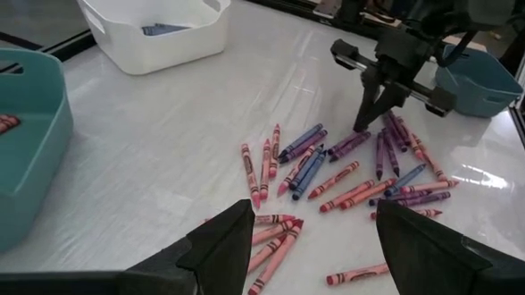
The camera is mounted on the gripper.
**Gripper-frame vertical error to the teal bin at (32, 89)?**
2.2 cm up relative to the gripper axis.

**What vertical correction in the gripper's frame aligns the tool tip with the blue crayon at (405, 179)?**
Go 9.9 cm down.

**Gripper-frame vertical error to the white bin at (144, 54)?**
6.3 cm up relative to the gripper axis.

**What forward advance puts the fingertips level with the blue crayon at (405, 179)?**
26.7 cm forward.

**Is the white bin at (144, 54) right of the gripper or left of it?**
Left, no doubt.

